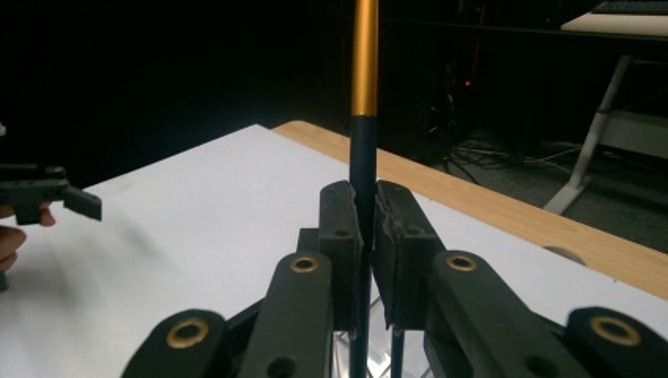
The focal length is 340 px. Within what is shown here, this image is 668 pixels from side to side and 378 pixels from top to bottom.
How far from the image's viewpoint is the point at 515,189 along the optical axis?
1.57 metres

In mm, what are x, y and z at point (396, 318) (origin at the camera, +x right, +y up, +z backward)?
(14, -29, -77)

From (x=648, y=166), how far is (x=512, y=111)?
67.4 centimetres

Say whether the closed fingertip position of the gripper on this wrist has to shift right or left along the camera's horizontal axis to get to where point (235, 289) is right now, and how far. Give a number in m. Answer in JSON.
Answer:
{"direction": "left", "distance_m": 0.106}

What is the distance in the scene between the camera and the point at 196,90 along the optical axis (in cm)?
102.7

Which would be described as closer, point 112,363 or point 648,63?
point 112,363

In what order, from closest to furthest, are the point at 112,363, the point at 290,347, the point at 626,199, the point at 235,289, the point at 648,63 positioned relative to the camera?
the point at 290,347 < the point at 112,363 < the point at 235,289 < the point at 648,63 < the point at 626,199

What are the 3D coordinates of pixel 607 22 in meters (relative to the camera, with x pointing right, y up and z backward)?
(0.791, 0.480, -0.983)

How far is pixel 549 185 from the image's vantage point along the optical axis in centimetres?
158.5

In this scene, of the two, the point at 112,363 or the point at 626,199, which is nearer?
the point at 112,363

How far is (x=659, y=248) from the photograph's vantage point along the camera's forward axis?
1207 mm

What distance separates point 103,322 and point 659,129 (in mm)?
1714

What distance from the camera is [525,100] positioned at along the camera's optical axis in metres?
1.58

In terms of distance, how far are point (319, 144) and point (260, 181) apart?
0.17 m

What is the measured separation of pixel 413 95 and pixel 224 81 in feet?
2.99

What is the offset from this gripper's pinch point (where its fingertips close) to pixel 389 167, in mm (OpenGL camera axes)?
(81, 40, -433)

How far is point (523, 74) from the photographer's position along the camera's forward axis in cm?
156.1

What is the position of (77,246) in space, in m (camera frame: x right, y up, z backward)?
(-0.301, -0.068, -0.401)

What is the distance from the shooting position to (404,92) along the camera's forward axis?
1.64 m

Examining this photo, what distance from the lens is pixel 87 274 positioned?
362 mm

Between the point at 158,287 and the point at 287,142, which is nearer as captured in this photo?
the point at 158,287

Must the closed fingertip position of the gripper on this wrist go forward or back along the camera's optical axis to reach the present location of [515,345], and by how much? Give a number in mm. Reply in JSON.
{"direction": "back", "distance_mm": 65}

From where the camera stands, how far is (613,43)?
799 millimetres

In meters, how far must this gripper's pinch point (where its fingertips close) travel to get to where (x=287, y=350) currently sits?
0.07

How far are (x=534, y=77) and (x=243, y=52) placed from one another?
4.068 feet

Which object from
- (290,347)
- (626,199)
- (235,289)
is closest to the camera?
(290,347)
